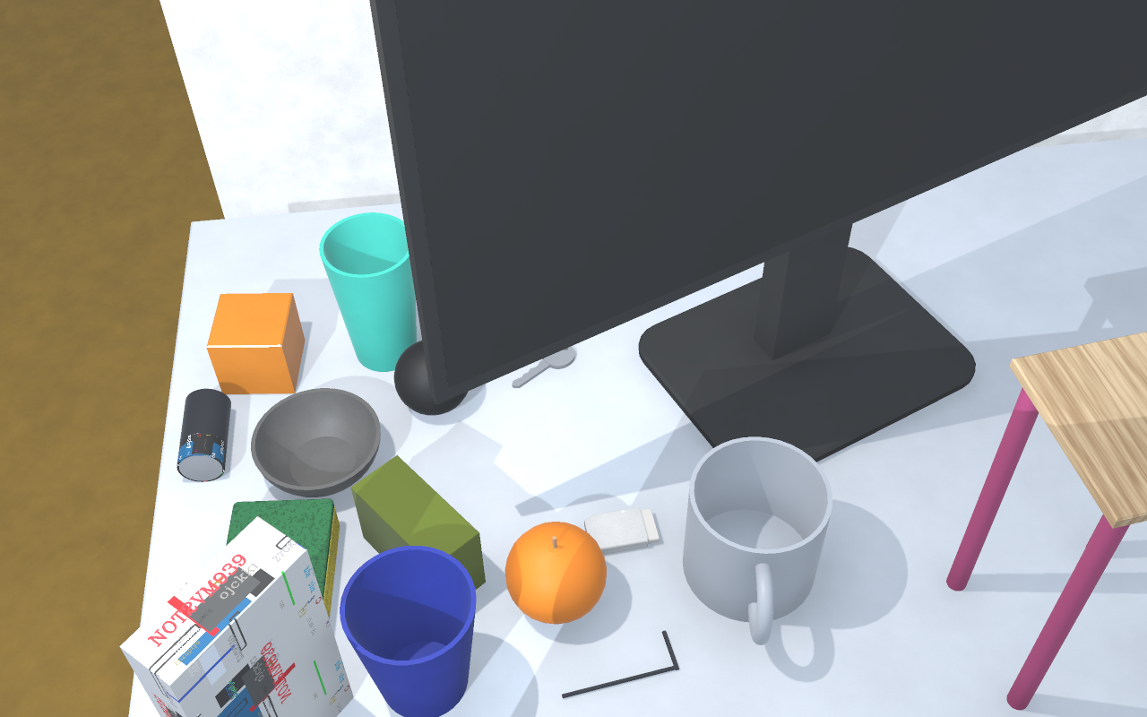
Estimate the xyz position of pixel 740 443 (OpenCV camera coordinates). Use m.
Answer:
(0.109, 0.055, 0.814)

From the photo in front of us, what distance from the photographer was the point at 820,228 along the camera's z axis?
853 mm

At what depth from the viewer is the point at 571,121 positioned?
66.5 cm

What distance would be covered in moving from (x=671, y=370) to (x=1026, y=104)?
1.040 feet

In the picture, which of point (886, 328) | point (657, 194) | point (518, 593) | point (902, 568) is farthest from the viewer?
point (886, 328)

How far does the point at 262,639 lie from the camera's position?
66.1 cm

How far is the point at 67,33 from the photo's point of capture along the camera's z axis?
9.466 feet

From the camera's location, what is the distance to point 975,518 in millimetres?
774

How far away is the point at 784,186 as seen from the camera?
31.49 inches

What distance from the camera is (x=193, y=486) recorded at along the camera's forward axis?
0.897 metres

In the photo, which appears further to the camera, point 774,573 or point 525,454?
point 525,454

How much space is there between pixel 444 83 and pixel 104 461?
1650 mm

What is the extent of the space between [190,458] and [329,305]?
0.192m

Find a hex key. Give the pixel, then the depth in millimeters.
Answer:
[633,678], 790 millimeters

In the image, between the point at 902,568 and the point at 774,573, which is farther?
the point at 902,568

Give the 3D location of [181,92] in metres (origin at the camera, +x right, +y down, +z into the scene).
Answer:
(-0.857, -0.581, 2.729)

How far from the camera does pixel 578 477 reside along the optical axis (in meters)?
0.898

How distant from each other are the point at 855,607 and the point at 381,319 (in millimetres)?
390
